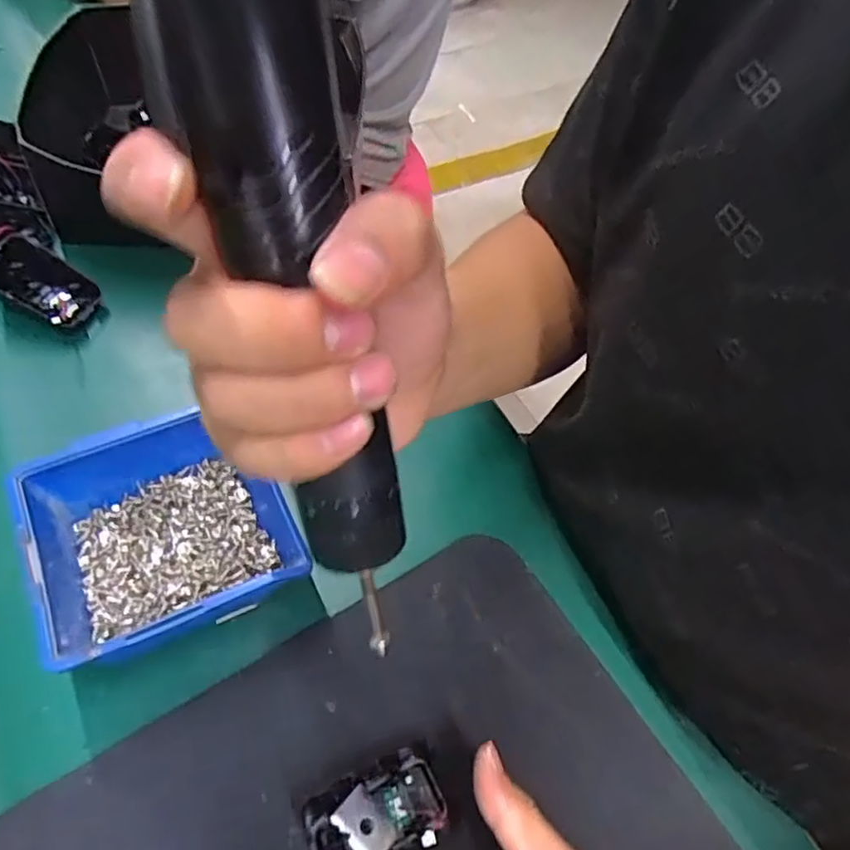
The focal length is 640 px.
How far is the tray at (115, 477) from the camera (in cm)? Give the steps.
Edge pixels: (31, 588), (277, 485)
Physical size: about 14.3 cm
Apparent size = sqrt((277 - 31)^2 + (588 - 485)^2) = 267 px
Depth = focal length * physical size / apparent size = 640 * 14.3 / 267 = 34.3 cm
